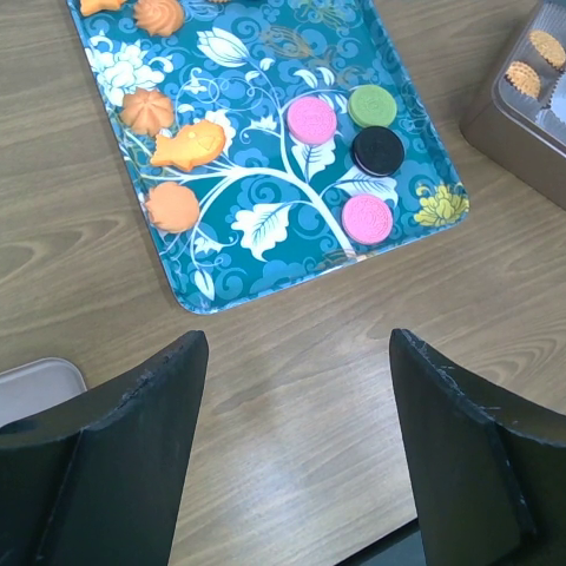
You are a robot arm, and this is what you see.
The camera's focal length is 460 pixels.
Would a rightward sideways sweep of the gripper, in the camera's view, be the direction that could clip the green cookie located at (373,106)? Format: JSON
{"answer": "yes"}

Which sideways direction, right or left, would not bring the gripper nearer to the green cookie located at (373,106) as the camera sees it? Format: JSON
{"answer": "left"}

